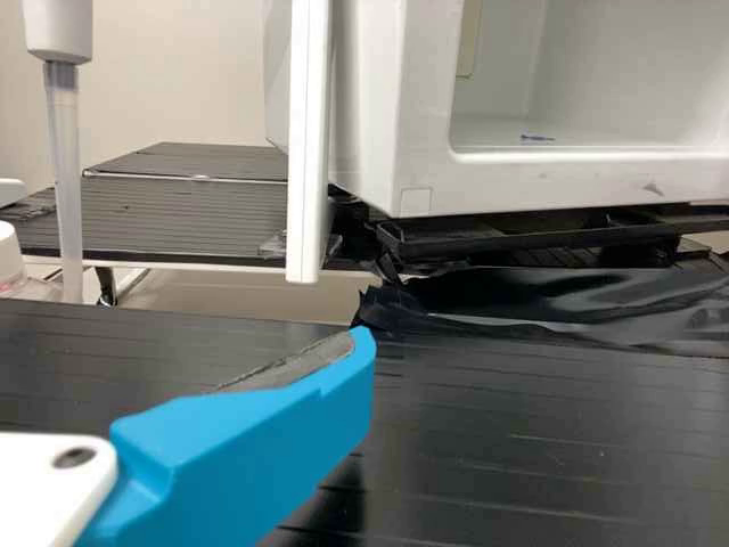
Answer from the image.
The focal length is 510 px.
(1) Say the depth of the spot at (480,150).
Solution: 29.8 cm
(2) Say the depth of the flat white panel located at (310,149).
Solution: 27.7 cm
(3) Say the depth of the spot at (489,160).
Solution: 29.1 cm
(4) Say the depth of the spot at (198,190).
Solution: 53.5 cm
(5) Say the depth of the spot at (707,311).
Solution: 33.6 cm
(6) Say the depth of the spot at (183,55).
Solution: 107.4 cm
